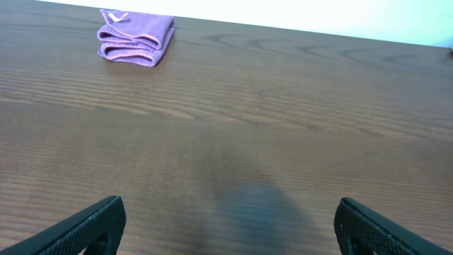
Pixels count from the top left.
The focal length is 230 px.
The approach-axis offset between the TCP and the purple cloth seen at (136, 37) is 33.3 centimetres.
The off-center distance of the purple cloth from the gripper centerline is 15.2 centimetres left.
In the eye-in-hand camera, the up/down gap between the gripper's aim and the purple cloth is 4.0 centimetres up.
